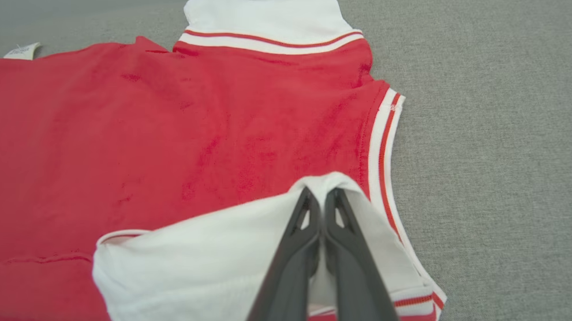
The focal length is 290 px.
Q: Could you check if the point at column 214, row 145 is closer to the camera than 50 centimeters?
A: yes
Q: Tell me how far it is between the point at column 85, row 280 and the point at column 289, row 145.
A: The actual distance between the point at column 85, row 280 and the point at column 289, row 145 is close to 15.4 centimeters.
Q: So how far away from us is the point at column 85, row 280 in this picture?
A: Seen from the camera, the point at column 85, row 280 lies at a depth of 18.1 centimeters.
